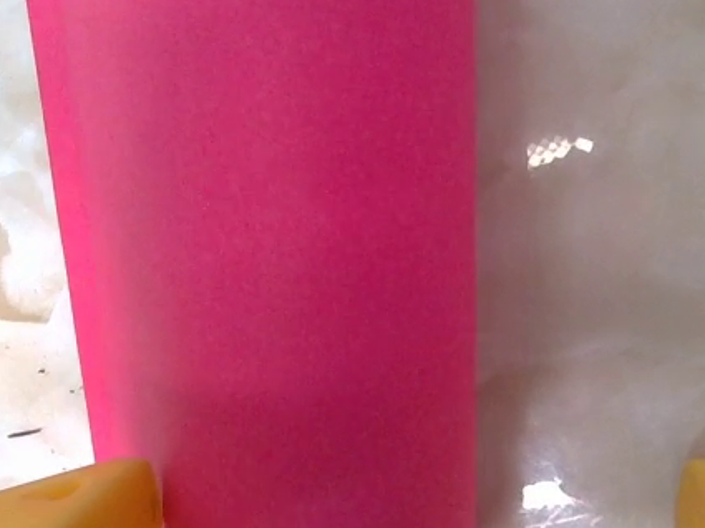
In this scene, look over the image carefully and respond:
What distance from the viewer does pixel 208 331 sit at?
85 mm

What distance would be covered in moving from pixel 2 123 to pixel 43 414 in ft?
0.188

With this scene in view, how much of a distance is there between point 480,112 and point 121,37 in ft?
0.154

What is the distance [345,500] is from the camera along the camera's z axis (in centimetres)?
8.6

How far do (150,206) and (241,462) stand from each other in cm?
3.5

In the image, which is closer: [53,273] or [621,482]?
[621,482]

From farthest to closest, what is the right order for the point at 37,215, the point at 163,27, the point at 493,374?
the point at 37,215
the point at 493,374
the point at 163,27

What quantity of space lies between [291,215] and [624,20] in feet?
0.162

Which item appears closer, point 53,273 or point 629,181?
point 629,181

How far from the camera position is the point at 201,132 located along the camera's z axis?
78 mm

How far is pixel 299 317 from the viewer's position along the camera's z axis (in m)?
0.080

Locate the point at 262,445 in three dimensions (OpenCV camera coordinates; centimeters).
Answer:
(-1.1, 2.3, 8.6)

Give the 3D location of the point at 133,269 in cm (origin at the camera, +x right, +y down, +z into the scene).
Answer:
(-2.9, 0.1, 9.0)

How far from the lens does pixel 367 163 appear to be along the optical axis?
0.246 ft

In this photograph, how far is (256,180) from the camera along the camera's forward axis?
0.252 feet

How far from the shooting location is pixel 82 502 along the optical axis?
0.080m

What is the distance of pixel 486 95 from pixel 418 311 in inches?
1.27

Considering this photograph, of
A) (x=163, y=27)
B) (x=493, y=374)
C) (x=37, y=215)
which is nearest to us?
(x=163, y=27)

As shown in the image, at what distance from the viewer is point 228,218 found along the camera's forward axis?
3.12 inches

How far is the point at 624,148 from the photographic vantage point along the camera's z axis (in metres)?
0.083

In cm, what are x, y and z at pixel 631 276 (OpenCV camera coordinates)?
(3.8, 0.2, 8.7)
